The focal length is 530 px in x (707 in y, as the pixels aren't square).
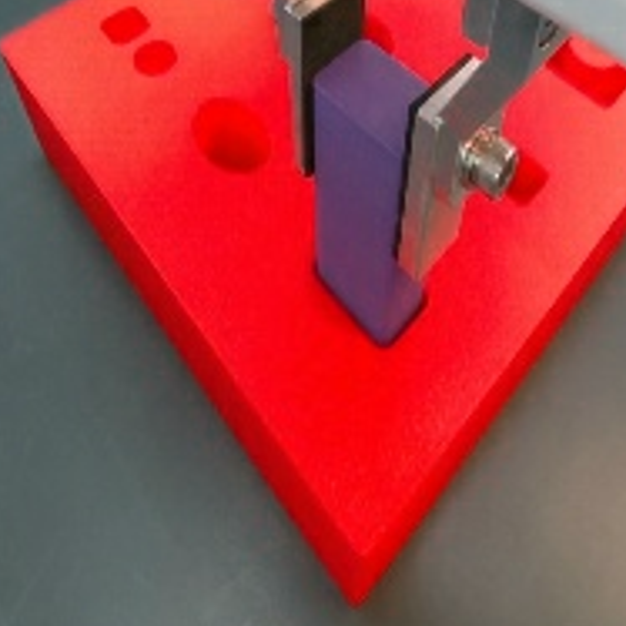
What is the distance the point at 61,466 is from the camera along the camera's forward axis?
0.20m

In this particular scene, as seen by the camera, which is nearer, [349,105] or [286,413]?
[349,105]

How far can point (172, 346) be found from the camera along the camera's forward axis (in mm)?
221

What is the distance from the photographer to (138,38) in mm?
234

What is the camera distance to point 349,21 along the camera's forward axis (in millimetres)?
135

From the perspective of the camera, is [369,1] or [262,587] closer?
[262,587]

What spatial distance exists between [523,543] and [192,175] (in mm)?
156

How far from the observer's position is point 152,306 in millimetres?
220

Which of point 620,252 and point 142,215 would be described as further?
point 620,252

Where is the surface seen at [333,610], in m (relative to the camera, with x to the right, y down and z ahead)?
(0.007, 0.074, 0.175)

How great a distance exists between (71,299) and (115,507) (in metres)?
0.08

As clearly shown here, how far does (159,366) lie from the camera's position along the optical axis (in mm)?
217

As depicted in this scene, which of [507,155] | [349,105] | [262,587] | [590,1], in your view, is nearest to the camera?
[590,1]

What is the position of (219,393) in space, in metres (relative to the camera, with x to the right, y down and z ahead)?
(-0.033, 0.021, 0.189)

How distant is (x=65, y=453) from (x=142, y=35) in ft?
0.49

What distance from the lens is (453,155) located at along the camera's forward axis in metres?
0.11

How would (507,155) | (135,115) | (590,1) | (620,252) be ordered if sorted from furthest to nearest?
(620,252) → (135,115) → (507,155) → (590,1)

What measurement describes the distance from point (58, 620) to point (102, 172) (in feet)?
0.39

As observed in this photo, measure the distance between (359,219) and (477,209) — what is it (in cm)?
6.5

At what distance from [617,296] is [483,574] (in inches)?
4.64

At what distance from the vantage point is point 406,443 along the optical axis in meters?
0.15

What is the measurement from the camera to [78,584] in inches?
7.12

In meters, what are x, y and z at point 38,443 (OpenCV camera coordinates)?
(-0.104, 0.037, 0.204)
